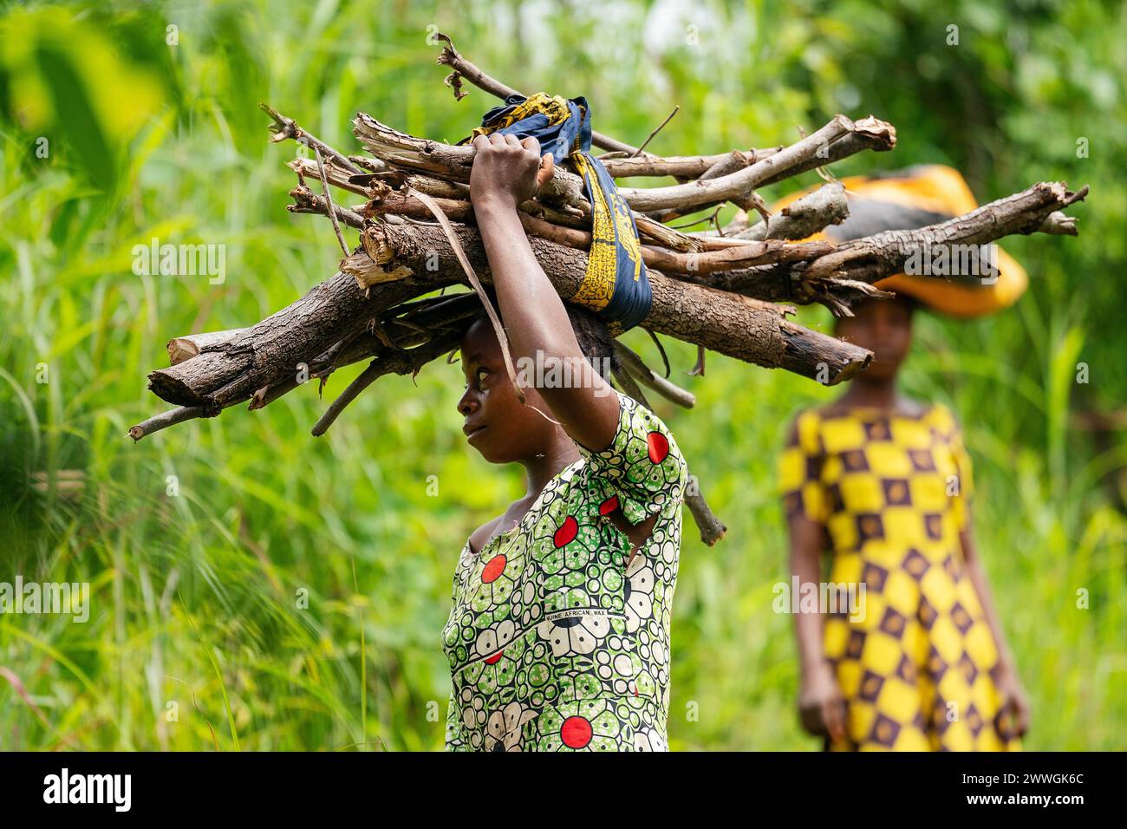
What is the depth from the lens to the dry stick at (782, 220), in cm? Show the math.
Edge pixels: (730, 239), (842, 185)
Real size parallel to the image plane ≈ 23.1 cm
Size in the image = √((842 - 730)² + (239 - 185)²) = 124 px
Focal length ≈ 1200 px
Depth = focal length × real size / size in the image = 1200 × 23.1 / 124 = 223.5 cm
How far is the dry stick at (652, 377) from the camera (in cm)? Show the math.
Edge pixels: (613, 348), (693, 407)
Real size parallel to the image plane ≈ 19.5 cm
Size in the image = √((693 - 613)² + (407 - 348)²) = 99 px
Depth = focal length × real size / size in the image = 1200 × 19.5 / 99 = 236.4 cm
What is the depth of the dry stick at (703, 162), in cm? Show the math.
Edge pixels: (601, 158), (779, 151)
Real size parallel to the image plane ≈ 33.5 cm
Size in the image = √((779 - 601)² + (158 - 151)²) = 178 px
Depth = focal length × real size / size in the image = 1200 × 33.5 / 178 = 225.8 cm
